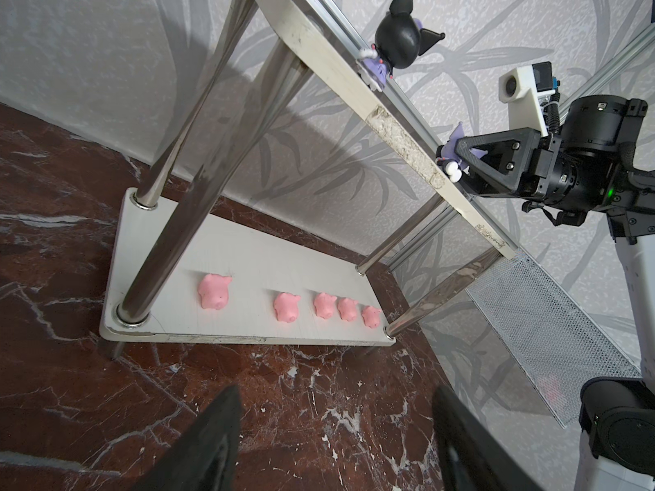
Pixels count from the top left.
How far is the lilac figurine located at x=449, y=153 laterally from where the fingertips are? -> Estimate: 13.2 cm right.
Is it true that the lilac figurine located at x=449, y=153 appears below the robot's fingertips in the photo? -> No.
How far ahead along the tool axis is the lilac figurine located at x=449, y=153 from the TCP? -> It's 27.1 cm.
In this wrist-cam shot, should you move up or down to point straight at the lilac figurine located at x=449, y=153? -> Move up in the image.
